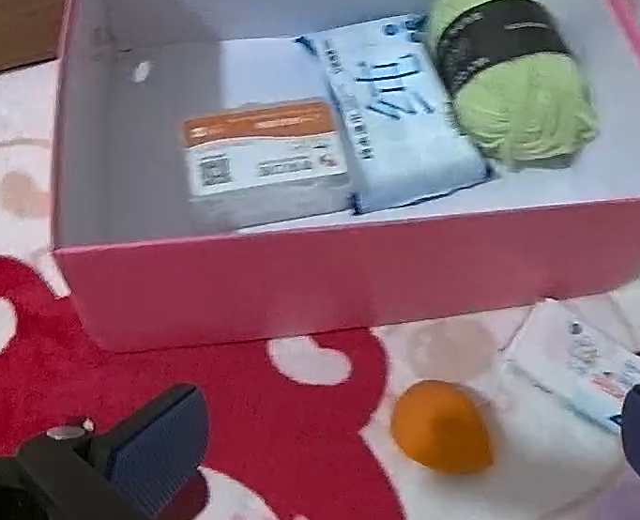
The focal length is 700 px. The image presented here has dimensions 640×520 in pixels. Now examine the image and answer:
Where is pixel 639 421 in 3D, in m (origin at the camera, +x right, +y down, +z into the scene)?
(0.063, 0.033, 0.127)

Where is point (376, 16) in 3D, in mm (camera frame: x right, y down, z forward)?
(33, -152, 420)

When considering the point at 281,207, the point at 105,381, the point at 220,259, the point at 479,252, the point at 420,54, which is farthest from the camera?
the point at 420,54

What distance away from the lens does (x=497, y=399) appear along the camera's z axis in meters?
0.340

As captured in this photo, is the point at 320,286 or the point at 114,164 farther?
the point at 114,164

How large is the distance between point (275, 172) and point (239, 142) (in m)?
0.025

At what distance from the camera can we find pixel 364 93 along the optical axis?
0.385 meters

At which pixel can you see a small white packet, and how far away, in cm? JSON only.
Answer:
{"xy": [582, 368], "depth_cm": 33.1}

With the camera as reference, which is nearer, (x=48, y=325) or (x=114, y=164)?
(x=48, y=325)

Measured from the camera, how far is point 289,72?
0.420 m

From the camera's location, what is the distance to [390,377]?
34.1 cm

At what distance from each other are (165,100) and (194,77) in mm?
25

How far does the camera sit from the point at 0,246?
35.0cm

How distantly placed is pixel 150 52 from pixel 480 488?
1.038 ft

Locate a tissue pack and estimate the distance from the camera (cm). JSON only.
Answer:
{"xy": [394, 114], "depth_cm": 38.4}

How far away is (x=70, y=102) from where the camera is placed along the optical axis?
0.288 metres

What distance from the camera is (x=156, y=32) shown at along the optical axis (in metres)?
0.410

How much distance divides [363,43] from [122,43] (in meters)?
0.149

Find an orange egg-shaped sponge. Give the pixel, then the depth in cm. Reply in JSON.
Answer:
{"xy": [443, 426], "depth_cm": 30.2}

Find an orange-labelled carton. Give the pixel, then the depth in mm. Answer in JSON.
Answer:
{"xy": [265, 167], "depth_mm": 348}

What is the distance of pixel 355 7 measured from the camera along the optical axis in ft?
1.354
